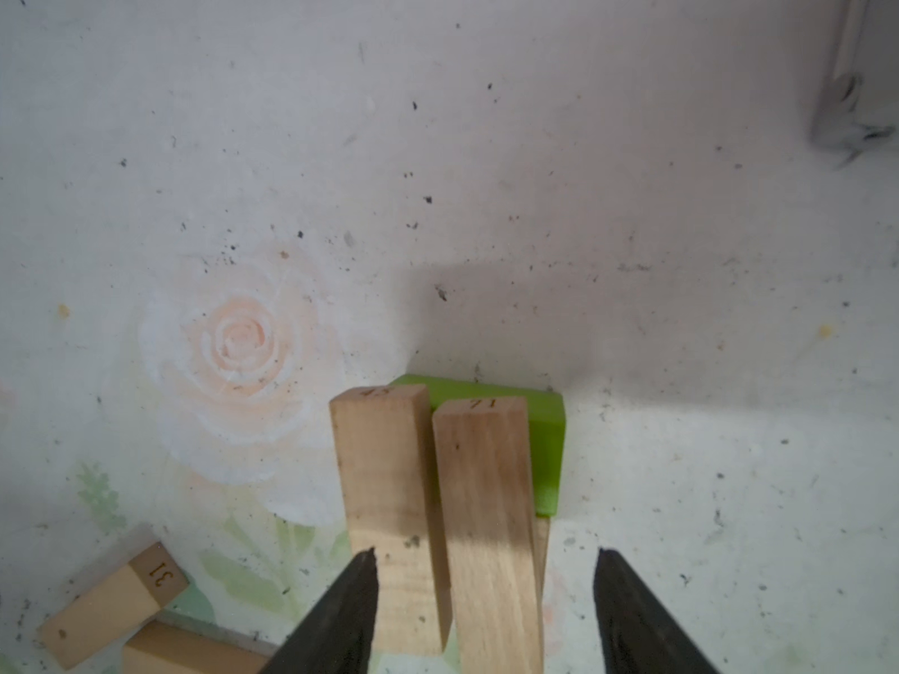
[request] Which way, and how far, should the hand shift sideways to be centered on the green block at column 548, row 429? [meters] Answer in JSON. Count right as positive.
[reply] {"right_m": 0.019}
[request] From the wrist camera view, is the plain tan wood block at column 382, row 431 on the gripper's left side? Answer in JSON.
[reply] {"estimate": true}
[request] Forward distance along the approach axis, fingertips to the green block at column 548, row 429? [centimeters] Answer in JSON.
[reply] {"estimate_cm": 2.9}
